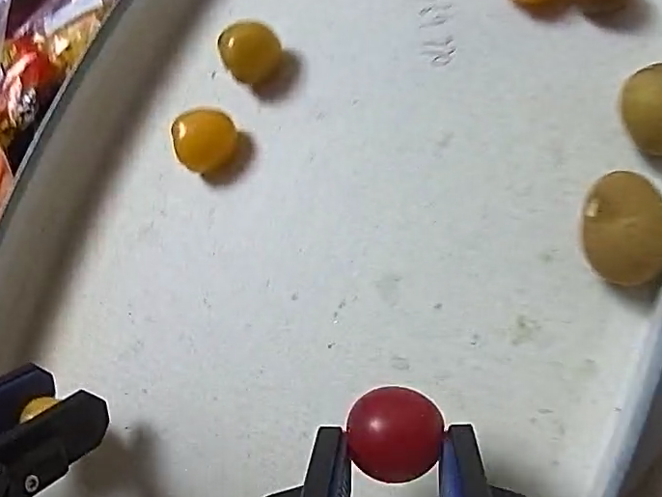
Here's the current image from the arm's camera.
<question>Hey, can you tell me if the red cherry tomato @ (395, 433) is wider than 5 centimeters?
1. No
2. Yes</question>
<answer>1</answer>
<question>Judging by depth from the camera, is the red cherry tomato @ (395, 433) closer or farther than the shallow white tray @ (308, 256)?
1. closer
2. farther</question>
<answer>1</answer>
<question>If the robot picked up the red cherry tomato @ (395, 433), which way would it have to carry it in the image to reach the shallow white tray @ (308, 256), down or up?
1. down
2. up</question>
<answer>2</answer>
